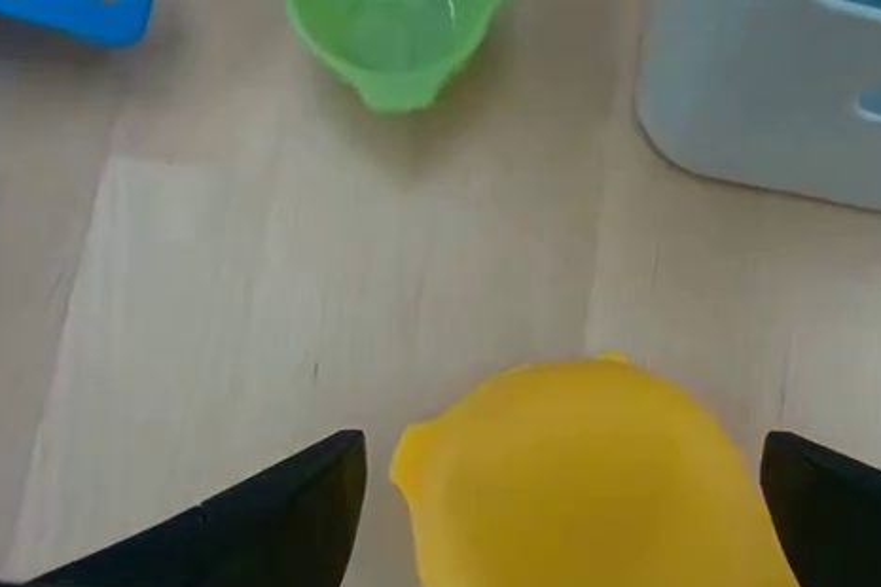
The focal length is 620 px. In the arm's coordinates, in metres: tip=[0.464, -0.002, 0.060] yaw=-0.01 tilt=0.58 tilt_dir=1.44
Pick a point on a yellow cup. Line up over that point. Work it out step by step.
Yellow cup: pixel (584, 512)
Spot straight below the gripper: (548, 457)
Gap right in the picture ≈ 0.007 m
Gap up in the picture ≈ -0.011 m
Picture right, in the arm's axes = (cos(yaw), sin(yaw)) = (cos(-0.01), sin(-0.01)) = (1.000, -0.010)
Picture up, in the arm's axes = (-sin(yaw), cos(yaw)) = (0.010, 1.000)
Move = gap right × picture right + gap up × picture up = 0.007 × (1.000, -0.010) + (-0.011) × (0.010, 1.000) = (0.007, -0.011) m
Goal = tip + move = (0.464, -0.002) + (0.007, -0.011) = (0.471, -0.013) m
Length of the move = √(0.007² + (-0.011)²) = 0.013 m
Lined up before moving (within 0.02 m)? 0.013 < 0.02, so yes
